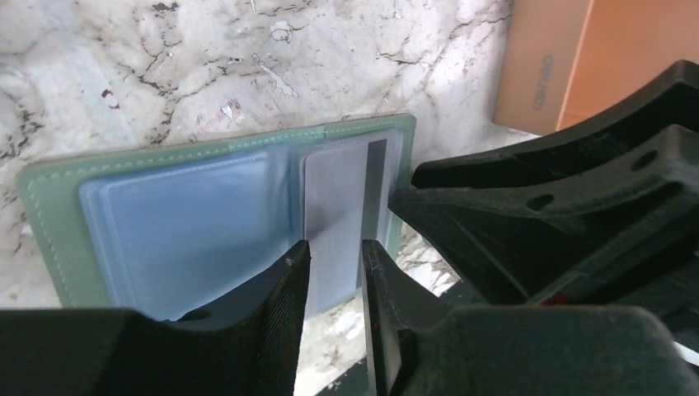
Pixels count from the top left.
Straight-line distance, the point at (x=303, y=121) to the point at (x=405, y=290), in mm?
89 mm

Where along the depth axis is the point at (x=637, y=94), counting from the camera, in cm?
13.3 cm

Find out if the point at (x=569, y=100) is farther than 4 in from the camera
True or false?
True

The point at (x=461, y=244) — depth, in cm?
17.2 cm

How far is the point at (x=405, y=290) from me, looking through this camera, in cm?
9.0 cm

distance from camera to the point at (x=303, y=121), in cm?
15.0 cm

